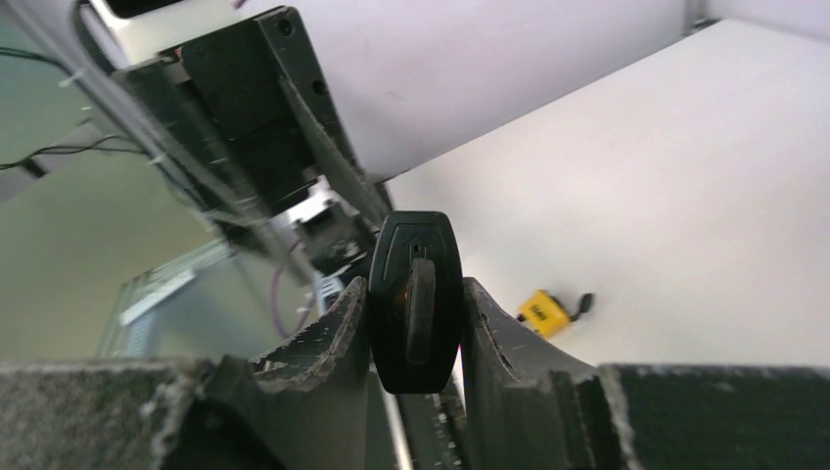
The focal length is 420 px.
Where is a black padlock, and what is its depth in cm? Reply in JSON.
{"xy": [416, 288], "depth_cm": 11.1}
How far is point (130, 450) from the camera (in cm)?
3.2
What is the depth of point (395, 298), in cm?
12.2
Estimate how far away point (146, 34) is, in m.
0.19
